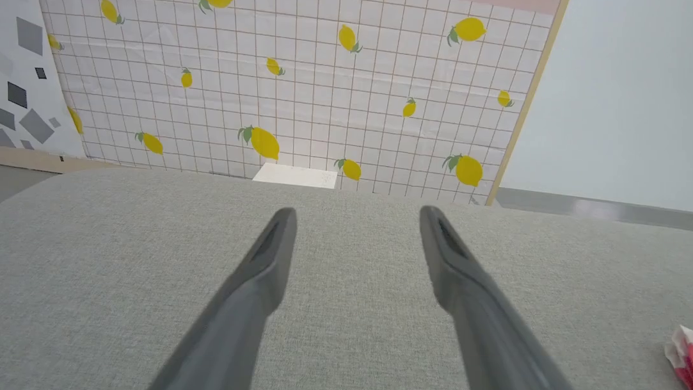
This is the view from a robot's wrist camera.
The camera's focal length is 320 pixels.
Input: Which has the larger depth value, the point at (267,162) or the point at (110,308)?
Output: Farther: the point at (267,162)
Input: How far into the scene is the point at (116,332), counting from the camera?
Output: Maybe 0.201m.
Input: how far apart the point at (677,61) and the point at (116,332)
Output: Roughly 1.313m in a straight line.
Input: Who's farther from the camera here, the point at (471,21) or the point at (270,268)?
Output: The point at (471,21) is the more distant one.
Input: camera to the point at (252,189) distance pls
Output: The depth is 0.375m.
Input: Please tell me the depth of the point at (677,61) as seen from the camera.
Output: The camera is 0.827m from the point at (677,61).
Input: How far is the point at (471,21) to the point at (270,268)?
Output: Roughly 0.759m in a straight line.
